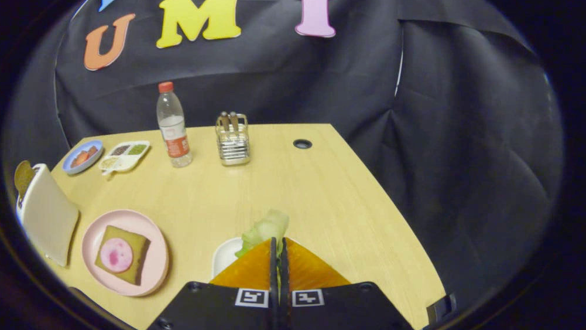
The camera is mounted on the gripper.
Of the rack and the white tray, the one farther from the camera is the rack.
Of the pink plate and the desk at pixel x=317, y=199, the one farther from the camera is the desk.
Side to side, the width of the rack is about 7.5 cm.
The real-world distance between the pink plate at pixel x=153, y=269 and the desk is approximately 34.1 cm.
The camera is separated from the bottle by 36.6 cm.
